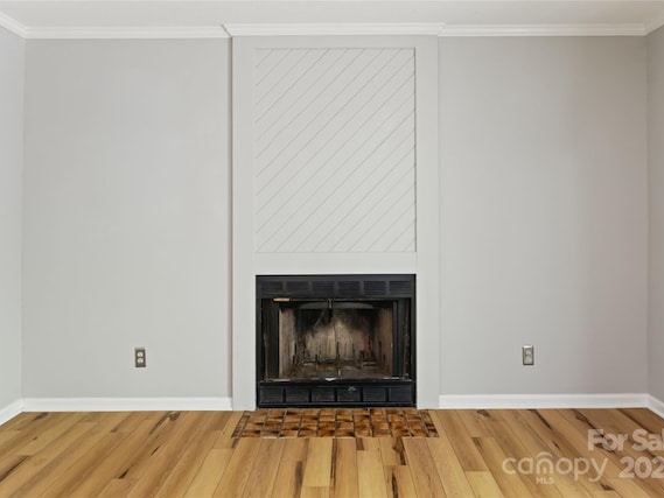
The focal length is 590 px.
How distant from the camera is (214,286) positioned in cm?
375

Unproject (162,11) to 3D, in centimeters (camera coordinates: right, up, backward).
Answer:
(-97, 137, -340)

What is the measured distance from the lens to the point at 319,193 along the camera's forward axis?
146 inches

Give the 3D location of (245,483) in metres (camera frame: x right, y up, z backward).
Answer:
(-0.39, -1.07, -2.69)

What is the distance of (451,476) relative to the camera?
274cm

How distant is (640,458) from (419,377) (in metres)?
1.29

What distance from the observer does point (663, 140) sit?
3527mm

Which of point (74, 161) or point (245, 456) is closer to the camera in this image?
point (245, 456)

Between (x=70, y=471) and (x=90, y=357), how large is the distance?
1031 millimetres

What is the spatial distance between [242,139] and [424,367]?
6.02 ft

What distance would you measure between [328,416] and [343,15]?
240cm

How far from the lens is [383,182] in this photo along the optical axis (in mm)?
3704

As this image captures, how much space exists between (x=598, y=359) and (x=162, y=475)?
2698mm

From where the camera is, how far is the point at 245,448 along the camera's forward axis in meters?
3.11

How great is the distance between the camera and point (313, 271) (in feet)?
12.2

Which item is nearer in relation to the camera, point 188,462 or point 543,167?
point 188,462

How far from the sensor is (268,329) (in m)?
3.79

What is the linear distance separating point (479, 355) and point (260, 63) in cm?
230

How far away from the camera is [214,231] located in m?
3.74

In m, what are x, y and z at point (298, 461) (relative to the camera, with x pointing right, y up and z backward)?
(-0.17, -1.05, -2.92)

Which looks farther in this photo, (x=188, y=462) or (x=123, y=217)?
(x=123, y=217)
